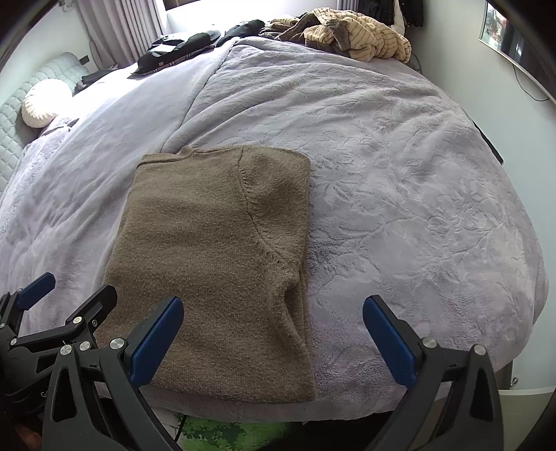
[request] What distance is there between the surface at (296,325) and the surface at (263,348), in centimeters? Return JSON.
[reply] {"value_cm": 3.0}
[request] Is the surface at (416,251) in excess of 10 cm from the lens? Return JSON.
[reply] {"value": true}
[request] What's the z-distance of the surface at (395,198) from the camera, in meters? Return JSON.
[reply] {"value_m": 0.217}
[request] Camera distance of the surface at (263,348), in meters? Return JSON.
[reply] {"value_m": 0.130}
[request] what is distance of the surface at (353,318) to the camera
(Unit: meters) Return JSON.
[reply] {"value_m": 0.157}
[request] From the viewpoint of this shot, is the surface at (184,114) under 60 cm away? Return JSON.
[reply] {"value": true}
